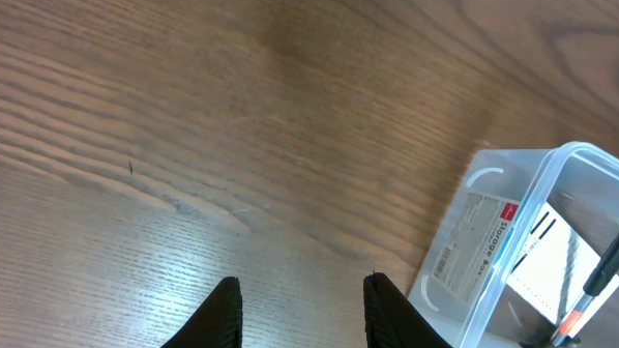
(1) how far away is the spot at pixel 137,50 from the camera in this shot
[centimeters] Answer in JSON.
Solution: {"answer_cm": 24.8}
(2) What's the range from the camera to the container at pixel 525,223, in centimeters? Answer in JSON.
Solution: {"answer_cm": 20.3}
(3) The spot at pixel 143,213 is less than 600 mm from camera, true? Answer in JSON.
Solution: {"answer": true}
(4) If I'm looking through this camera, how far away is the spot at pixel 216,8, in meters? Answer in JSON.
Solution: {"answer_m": 0.254}
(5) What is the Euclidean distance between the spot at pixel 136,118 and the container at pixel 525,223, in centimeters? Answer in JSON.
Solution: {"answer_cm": 27.8}
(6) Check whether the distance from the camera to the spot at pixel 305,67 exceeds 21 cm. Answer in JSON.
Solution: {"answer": true}
